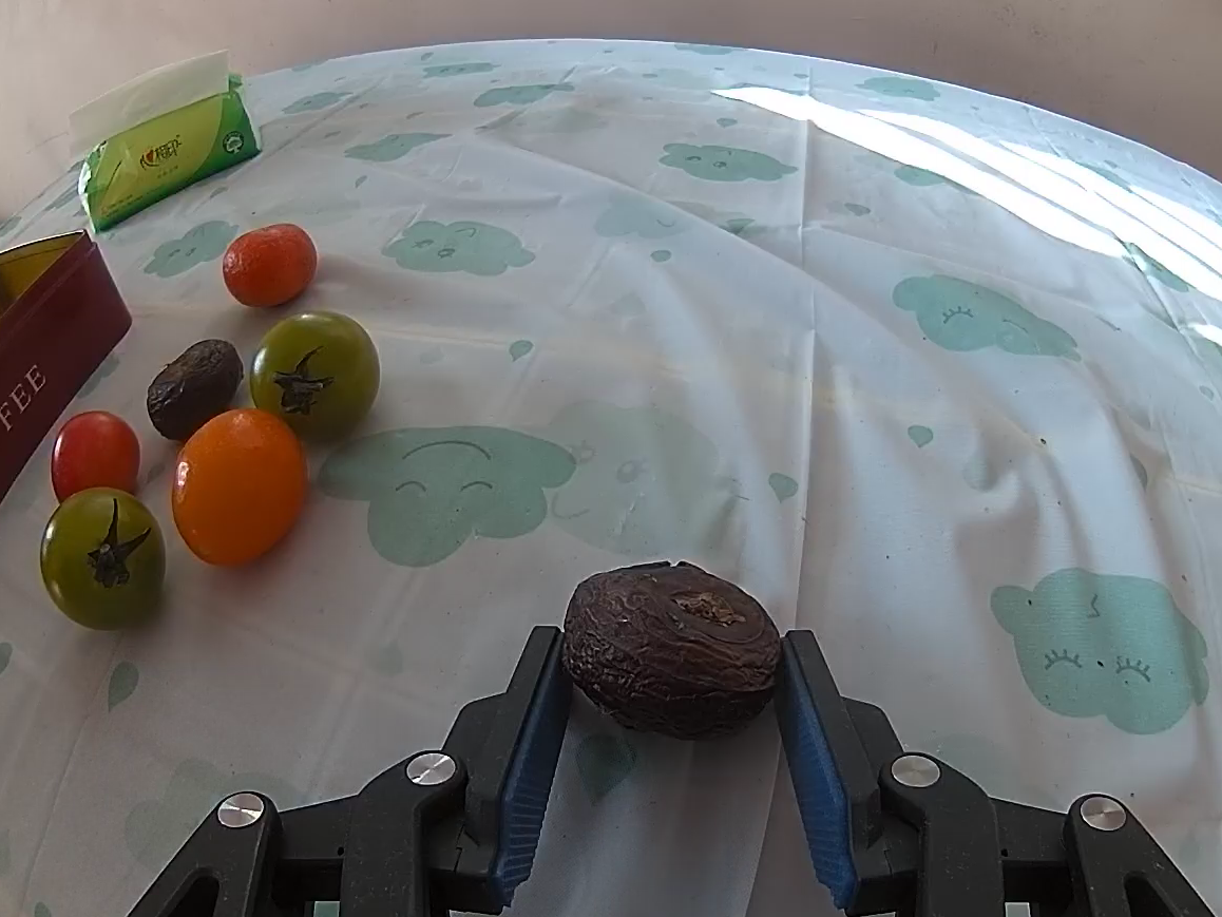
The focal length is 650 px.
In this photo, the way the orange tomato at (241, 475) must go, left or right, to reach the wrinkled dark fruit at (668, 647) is right.
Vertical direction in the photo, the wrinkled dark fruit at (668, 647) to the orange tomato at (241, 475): up.
